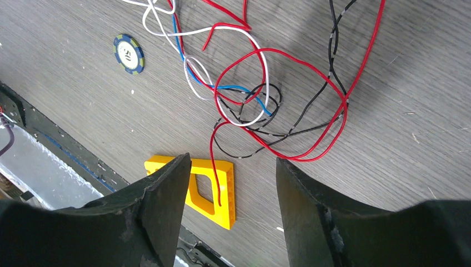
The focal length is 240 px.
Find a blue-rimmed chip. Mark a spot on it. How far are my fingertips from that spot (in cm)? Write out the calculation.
Where the fingertips would meet: at (231, 161), depth: about 14.9 cm
Blue-rimmed chip: at (128, 50), depth: about 23.7 cm
Forward = object depth - fingertip depth = 23.7 - 14.9 = 8.8 cm
Right of the fingertips: about -10.5 cm
Down from the fingertips: about -10.0 cm
Distance = sqrt(forward^2 + right^2 + down^2) = sqrt(8.8^2 + (-10.5)^2 + (-10.0)^2) = 17.0 cm
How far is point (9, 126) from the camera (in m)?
0.532
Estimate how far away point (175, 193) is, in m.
0.115
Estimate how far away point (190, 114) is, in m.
0.247
